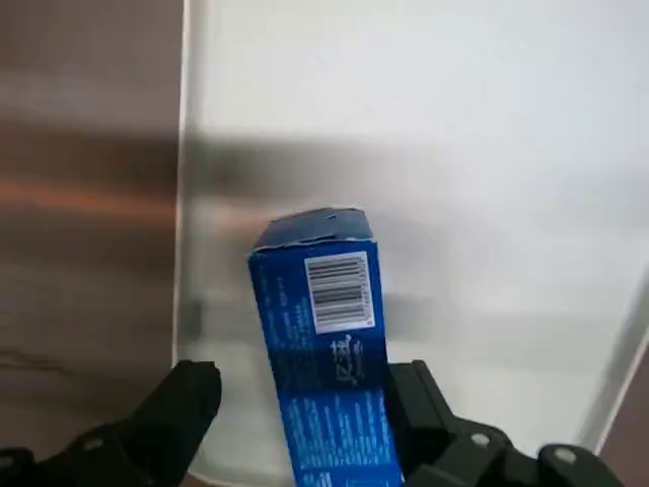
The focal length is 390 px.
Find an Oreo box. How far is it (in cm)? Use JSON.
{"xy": [314, 259], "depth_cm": 15.9}
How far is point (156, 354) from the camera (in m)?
0.25
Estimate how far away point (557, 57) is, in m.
0.19
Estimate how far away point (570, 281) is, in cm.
21.8
